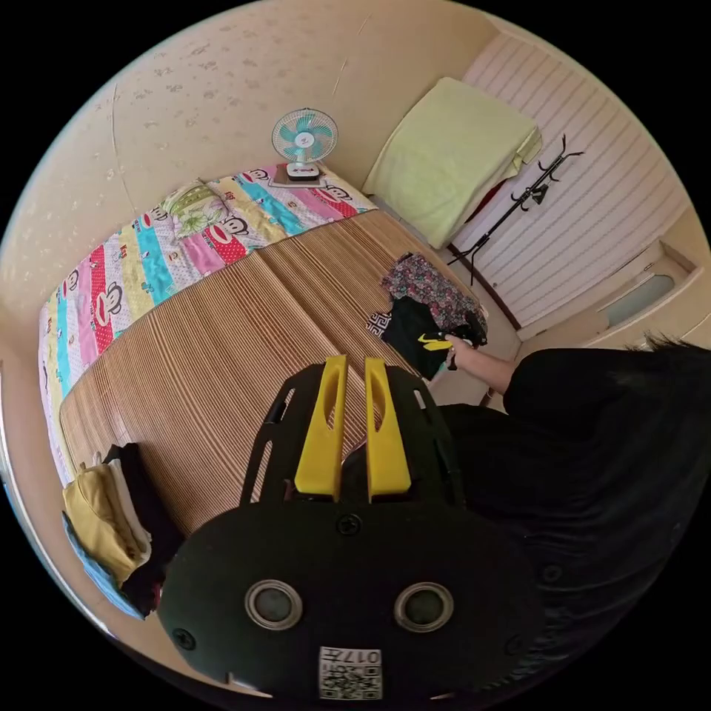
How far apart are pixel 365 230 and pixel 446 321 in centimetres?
60.7

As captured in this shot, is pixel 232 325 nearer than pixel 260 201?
Yes

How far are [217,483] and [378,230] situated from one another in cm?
124.8

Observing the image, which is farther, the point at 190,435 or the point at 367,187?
the point at 367,187

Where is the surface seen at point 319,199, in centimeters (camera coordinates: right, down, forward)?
(-22.8, -89.9, 94.1)

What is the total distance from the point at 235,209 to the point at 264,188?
269 millimetres

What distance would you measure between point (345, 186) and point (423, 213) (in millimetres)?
876

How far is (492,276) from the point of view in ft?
6.370

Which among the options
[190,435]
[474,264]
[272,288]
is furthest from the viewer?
[474,264]

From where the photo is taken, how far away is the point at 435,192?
1.371 meters

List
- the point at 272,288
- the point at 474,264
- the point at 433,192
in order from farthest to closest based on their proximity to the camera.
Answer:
the point at 474,264 → the point at 433,192 → the point at 272,288

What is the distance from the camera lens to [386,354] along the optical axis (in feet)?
2.403

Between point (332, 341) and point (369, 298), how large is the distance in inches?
9.71

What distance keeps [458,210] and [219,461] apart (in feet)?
7.127

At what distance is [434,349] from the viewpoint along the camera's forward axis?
0.750 metres

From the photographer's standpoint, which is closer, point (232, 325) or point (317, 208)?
point (232, 325)

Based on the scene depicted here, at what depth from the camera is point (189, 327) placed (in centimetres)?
54.7

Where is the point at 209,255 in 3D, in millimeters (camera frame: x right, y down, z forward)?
(-619, -435, 654)

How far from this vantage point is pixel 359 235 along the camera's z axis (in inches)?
35.77

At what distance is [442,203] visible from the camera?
1.407 metres

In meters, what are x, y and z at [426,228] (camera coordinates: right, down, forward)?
(0.612, -1.231, 1.650)

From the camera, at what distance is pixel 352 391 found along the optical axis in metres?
0.626

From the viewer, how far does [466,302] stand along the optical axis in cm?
90.2
